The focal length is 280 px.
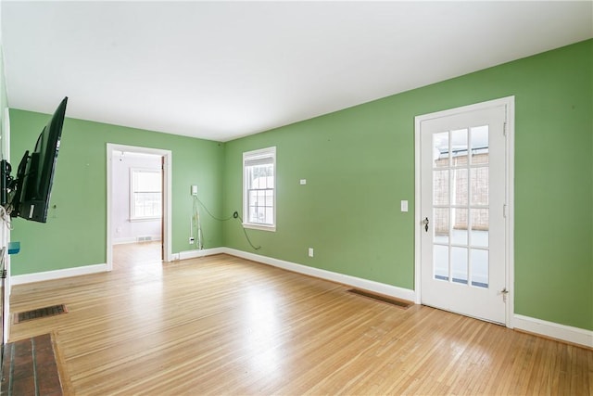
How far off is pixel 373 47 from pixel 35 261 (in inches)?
211

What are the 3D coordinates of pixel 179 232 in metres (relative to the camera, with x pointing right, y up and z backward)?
(-2.38, -0.70, -5.79)

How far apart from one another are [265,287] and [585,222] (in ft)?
11.3

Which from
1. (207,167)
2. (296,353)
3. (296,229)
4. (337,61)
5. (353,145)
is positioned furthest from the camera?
(207,167)

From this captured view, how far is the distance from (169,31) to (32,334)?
2.95 m

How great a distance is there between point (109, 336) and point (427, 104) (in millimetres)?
4056

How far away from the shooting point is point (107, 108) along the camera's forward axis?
4062 mm

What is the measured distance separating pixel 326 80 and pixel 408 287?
2615mm

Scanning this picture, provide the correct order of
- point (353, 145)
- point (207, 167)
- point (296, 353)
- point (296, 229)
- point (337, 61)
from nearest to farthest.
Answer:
point (296, 353), point (337, 61), point (353, 145), point (296, 229), point (207, 167)

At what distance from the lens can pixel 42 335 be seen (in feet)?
8.54

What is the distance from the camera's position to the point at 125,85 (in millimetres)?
3281

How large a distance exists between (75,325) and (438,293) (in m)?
3.81

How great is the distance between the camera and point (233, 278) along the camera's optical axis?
14.6 ft

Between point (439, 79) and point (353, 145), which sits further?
point (353, 145)

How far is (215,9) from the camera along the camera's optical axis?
197 centimetres

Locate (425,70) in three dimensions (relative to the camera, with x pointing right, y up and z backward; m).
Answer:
(1.33, 1.31, -2.92)

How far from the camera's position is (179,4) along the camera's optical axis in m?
1.91

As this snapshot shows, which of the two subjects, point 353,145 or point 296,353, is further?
point 353,145

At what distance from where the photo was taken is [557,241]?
2498mm

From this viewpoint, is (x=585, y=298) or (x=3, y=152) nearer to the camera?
(x=585, y=298)

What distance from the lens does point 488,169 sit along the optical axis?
287 cm

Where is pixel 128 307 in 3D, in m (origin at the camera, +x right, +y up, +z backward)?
(-1.94, -1.26, -3.28)

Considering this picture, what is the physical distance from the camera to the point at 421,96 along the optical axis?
11.1 feet
